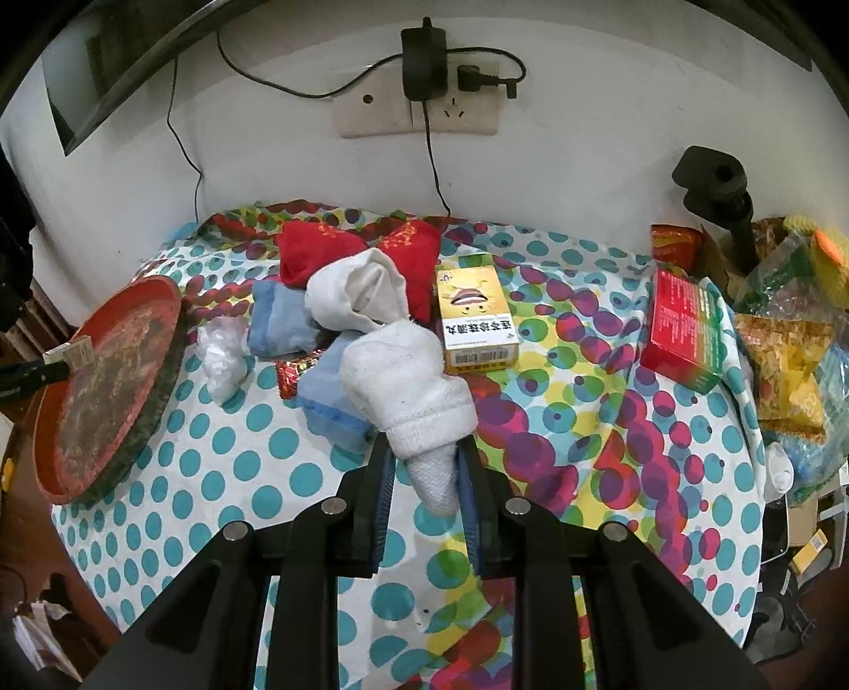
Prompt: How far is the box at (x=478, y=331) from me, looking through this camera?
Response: around 21.9 centimeters

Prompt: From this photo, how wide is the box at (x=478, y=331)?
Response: around 5.0 centimeters

